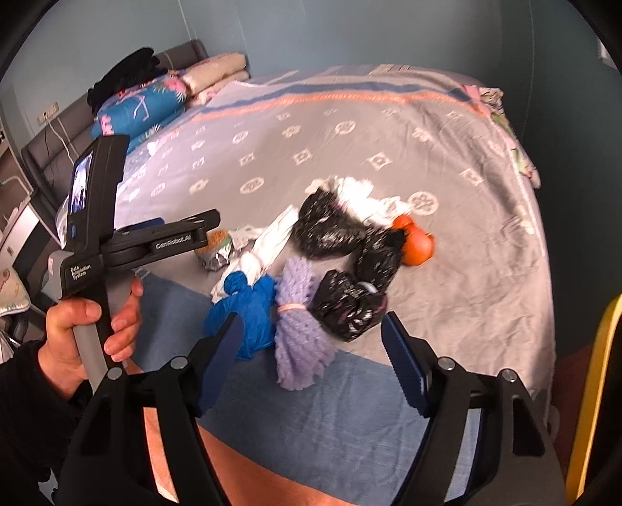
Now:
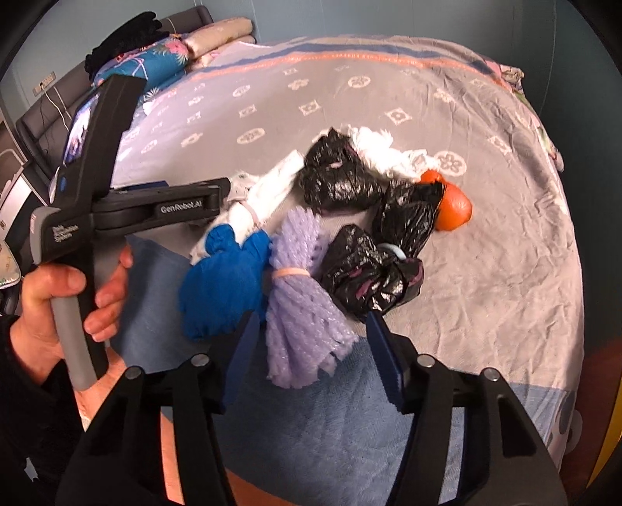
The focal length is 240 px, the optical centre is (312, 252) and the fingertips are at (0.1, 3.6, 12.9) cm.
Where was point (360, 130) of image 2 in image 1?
[345, 181]
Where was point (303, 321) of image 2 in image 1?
[300, 340]
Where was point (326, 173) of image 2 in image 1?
[315, 227]
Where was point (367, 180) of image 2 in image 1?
[348, 230]
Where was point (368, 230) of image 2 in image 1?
[350, 271]
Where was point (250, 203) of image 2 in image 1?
[256, 251]
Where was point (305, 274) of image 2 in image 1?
[302, 308]
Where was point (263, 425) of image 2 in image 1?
[273, 421]
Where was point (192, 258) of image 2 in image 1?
[212, 297]
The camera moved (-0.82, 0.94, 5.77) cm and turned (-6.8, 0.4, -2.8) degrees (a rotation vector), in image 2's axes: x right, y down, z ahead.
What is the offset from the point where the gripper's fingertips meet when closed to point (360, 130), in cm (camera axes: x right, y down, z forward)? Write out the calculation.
Same point in image 1: (345, 181)
Lens distortion: too large to triangulate
Estimated depth: about 25.3 cm
Right of the camera: about 5.7 cm
Down from the camera: about -14.4 cm
Offset = (right, down, depth) - fingertips = (5.7, -14.4, 25.3) - (0.1, 3.6, 12.9) = (5.6, -18.0, 12.4) cm
If I closed now, would that point be between the fingertips? no
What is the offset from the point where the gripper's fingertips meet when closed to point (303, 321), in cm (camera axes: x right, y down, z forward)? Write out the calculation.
Same point in image 1: (300, 340)
Lens distortion: too large to triangulate
Estimated depth: about 11.7 cm
Right of the camera = (x - centre x) * depth / focal length = (303 - 312) * 11.7 / 240 = -0.4 cm
Down from the camera = (y - centre y) * depth / focal length = (321 - 252) * 11.7 / 240 = 3.4 cm
Offset = (right, down, depth) - fingertips = (-0.4, 3.4, 11.7) - (0.1, 3.6, 12.9) = (-0.5, -0.2, -1.2) cm
If I closed now, would that point be between the fingertips? yes
